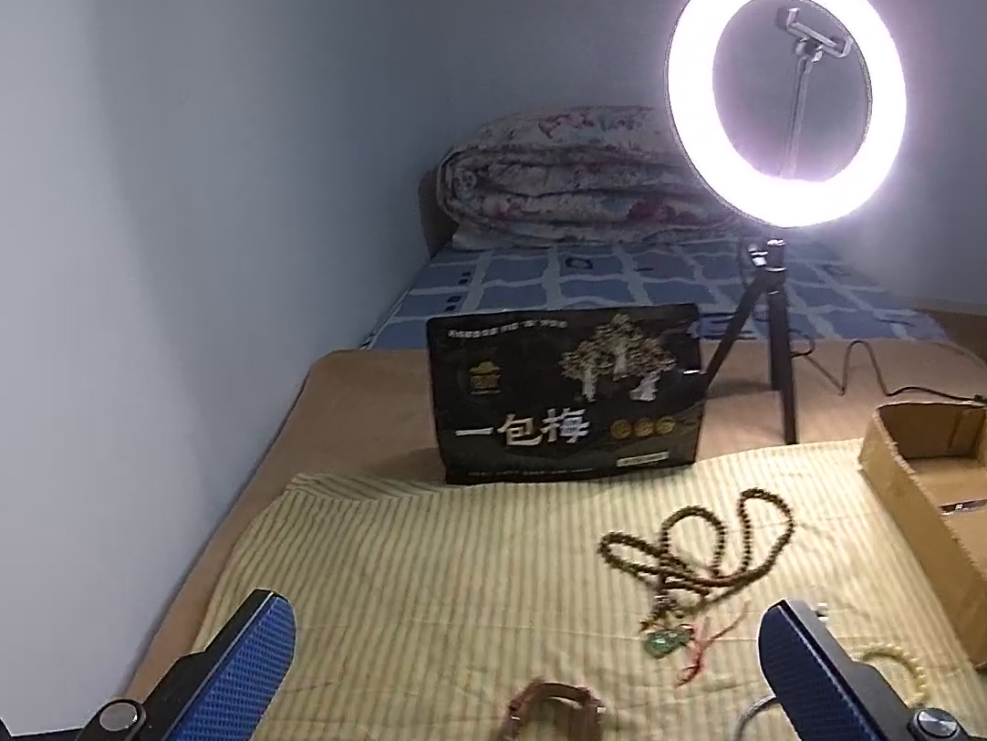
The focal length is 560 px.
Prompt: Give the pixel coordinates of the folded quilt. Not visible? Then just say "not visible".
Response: (563, 180)

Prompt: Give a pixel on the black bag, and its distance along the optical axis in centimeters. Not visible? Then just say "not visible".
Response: (567, 400), 48.3cm

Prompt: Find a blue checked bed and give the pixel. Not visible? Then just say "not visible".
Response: (611, 273)

